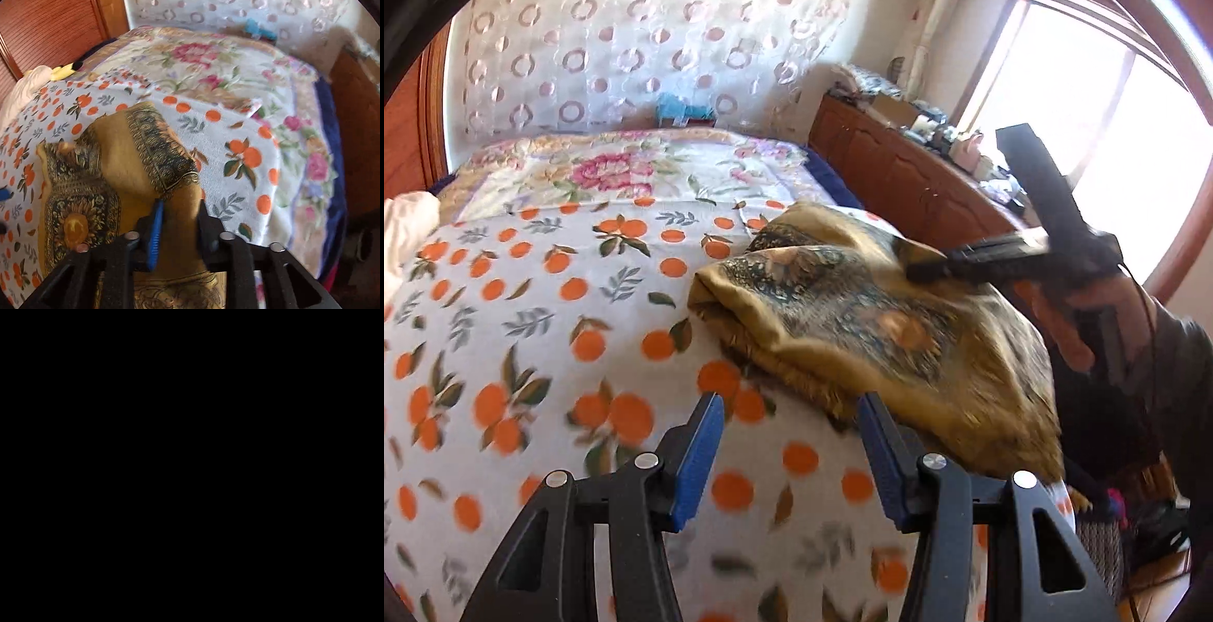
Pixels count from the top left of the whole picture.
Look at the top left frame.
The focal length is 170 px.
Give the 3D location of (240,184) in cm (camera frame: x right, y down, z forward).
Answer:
(4.4, 2.6, 14.2)

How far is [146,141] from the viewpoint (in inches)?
5.43

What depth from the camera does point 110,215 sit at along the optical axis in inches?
4.68

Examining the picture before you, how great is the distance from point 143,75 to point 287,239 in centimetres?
73.8

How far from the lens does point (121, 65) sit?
0.66 metres

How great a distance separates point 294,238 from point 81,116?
0.50 m

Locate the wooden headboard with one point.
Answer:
[18, 31]

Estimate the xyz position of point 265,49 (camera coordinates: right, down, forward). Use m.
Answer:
(0.437, -0.604, 0.758)

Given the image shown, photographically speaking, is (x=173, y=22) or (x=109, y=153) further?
(x=173, y=22)

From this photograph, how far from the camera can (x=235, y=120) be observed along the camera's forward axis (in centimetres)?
17.6

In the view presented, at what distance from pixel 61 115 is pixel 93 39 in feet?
3.32

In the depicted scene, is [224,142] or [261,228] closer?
[261,228]

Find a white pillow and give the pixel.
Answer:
[26, 86]

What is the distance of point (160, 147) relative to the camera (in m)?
0.13

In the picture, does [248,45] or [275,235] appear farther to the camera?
[248,45]

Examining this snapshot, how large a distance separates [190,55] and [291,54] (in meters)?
1.12

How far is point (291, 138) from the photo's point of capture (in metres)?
0.46

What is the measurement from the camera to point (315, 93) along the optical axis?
60.8 cm

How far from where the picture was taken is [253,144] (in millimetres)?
162
